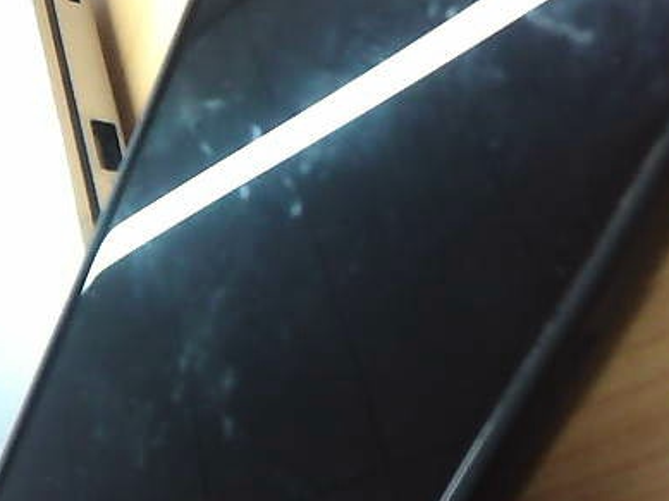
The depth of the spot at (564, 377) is 91 millimeters.
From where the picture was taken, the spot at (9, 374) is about 175 millimeters away.
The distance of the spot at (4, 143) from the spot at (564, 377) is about 148 millimeters.
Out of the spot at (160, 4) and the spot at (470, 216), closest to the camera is the spot at (470, 216).
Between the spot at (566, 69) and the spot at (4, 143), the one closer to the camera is the spot at (566, 69).
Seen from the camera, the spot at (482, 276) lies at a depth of 85 millimeters.
